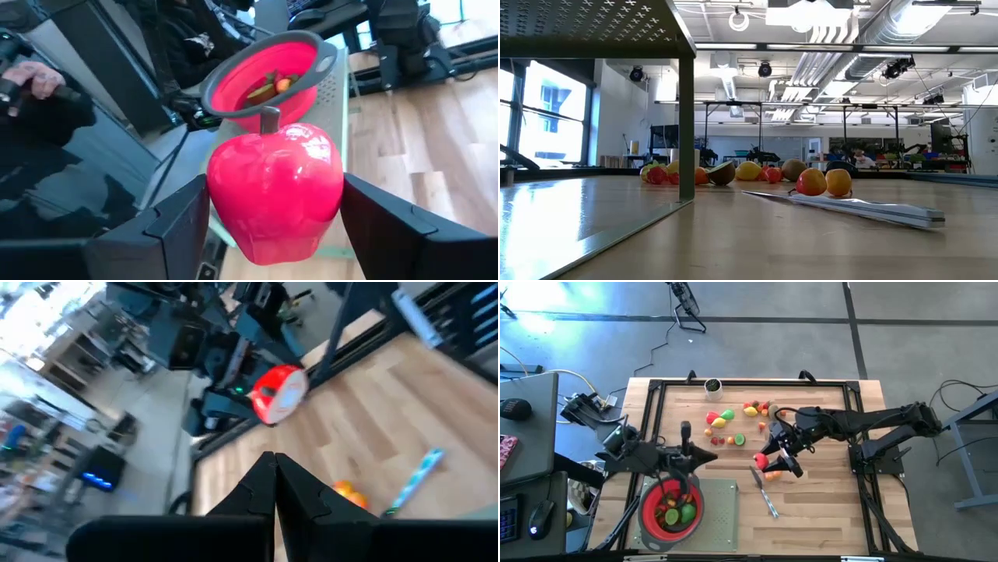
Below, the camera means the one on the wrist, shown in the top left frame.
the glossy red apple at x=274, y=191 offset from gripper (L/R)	0.4 cm left.
